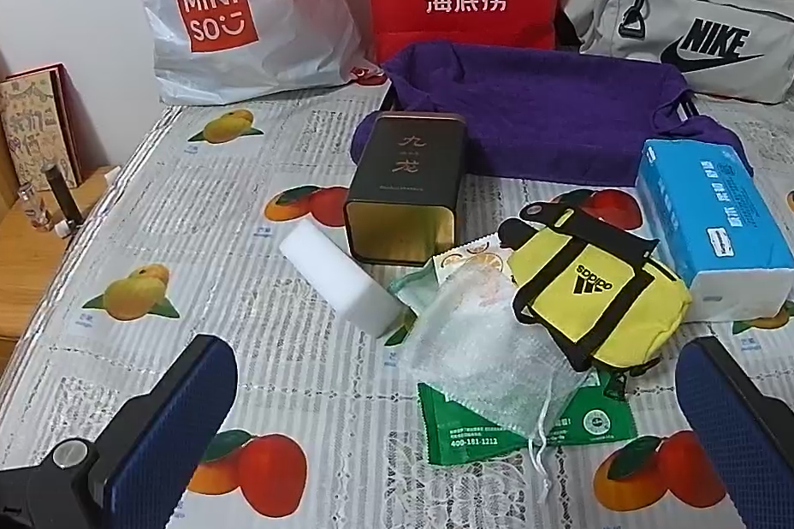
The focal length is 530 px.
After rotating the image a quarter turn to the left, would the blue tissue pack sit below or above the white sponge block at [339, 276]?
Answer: Above.
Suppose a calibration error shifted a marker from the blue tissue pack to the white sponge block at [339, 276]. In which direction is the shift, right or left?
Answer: Left.
